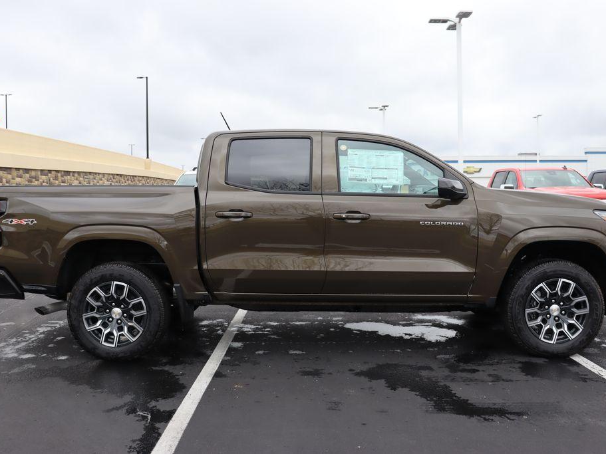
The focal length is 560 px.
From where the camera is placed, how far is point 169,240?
4579 mm

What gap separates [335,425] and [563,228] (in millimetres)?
2551

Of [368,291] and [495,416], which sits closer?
[495,416]

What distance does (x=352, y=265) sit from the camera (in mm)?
4552

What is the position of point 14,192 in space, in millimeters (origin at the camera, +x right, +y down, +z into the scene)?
(-2398, -287, 4705)

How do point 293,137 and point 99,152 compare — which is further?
point 99,152

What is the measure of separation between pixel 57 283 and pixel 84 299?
0.30 m

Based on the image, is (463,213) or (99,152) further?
(99,152)

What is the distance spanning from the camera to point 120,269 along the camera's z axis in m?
4.65

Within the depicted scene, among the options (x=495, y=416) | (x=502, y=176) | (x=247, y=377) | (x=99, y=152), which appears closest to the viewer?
(x=495, y=416)

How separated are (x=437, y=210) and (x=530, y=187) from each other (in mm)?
8291

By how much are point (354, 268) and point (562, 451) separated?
200cm

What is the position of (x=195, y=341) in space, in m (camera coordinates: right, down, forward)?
(-1.02, 1.09, 5.37)

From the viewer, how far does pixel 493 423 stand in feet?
11.3

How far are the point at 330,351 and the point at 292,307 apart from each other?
0.59 meters

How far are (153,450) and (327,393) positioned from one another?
1.32 meters

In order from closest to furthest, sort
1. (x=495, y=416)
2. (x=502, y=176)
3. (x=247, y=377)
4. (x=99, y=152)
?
(x=495, y=416), (x=247, y=377), (x=502, y=176), (x=99, y=152)

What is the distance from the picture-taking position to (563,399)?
12.6ft

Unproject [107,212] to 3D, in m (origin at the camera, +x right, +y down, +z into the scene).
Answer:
(-1.60, -0.12, 4.62)

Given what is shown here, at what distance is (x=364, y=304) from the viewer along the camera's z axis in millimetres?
4694

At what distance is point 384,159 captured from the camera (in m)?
4.78

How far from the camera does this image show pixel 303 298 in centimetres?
470

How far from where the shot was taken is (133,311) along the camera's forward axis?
469cm
